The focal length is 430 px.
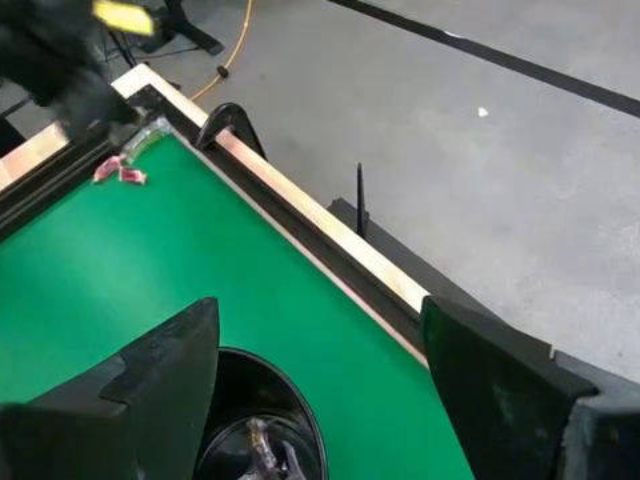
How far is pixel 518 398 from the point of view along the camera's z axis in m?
0.07

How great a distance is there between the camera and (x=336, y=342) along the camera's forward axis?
379 mm

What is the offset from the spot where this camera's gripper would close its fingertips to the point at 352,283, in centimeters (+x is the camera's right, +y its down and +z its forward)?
(2.7, 2.1, 29.1)

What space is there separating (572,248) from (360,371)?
3.792 feet

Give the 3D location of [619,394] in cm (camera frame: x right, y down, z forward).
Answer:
(4.2, 2.2, 6.4)

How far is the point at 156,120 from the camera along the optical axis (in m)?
0.58

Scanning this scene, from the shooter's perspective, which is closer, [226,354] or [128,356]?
[128,356]

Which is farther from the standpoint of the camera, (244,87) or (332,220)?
(244,87)

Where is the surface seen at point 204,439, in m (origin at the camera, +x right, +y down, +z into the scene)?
(-0.091, 0.156, 0.333)

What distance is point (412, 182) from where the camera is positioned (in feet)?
5.05

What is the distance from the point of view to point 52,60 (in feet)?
1.11

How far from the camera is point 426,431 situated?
1.077ft

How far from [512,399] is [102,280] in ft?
1.58

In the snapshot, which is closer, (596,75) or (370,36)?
(596,75)

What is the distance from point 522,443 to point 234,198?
17.78 inches

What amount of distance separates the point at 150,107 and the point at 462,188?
1.13 metres

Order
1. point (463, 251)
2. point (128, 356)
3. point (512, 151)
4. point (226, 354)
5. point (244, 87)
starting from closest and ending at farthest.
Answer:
point (128, 356), point (226, 354), point (463, 251), point (512, 151), point (244, 87)

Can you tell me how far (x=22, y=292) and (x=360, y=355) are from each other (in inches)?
15.75

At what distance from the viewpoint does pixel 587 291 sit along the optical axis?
1214mm

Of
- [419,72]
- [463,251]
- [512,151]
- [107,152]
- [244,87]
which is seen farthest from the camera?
[244,87]

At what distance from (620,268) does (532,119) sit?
0.62 meters

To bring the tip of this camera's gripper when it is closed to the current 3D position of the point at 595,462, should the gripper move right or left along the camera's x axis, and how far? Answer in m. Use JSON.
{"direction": "right", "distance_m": 0.033}

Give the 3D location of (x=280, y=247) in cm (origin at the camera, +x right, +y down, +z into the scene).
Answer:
(-4.1, 0.7, 44.6)

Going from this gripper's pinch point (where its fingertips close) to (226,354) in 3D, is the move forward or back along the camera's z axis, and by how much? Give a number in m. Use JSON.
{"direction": "forward", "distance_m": 0.155}

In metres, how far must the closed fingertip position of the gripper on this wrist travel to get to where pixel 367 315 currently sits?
0.28

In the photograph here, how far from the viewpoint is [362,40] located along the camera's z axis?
206.7 centimetres

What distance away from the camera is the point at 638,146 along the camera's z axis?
1.44m
